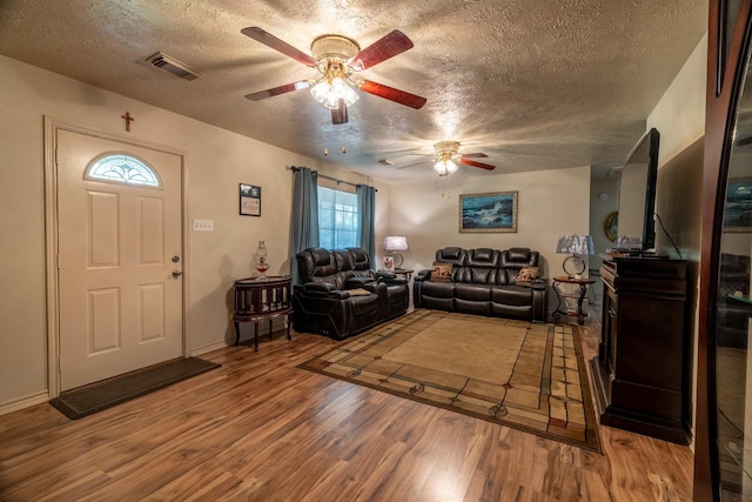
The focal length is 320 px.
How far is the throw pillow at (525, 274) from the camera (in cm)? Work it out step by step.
Opposite edges: (517, 275), (538, 275)
Actual size ≈ 33.4 cm
Size in pixels = 538 - 517 = 21 px
Distance from the camera = focal length · actual size / size in pixels = 320 · 33.4 / 21 = 509.0 cm
